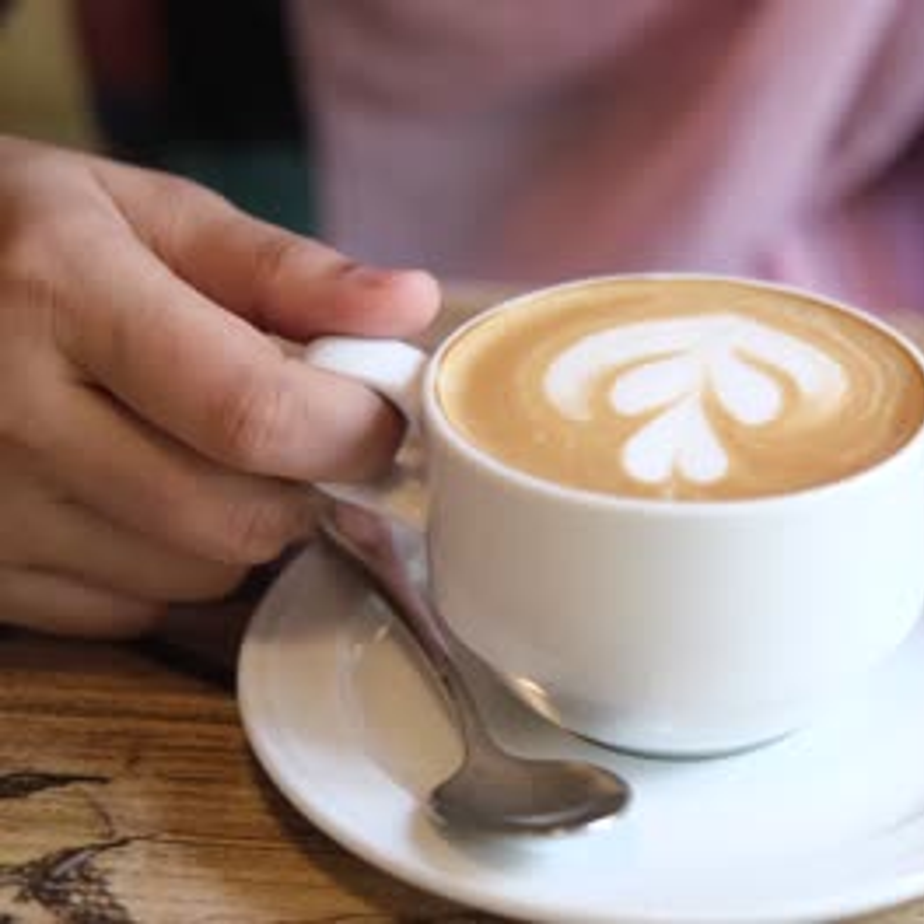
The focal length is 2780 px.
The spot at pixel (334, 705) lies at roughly 56.8 centimetres from the camera.
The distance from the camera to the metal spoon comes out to 54.7 centimetres.
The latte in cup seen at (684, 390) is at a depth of 56.0 centimetres.
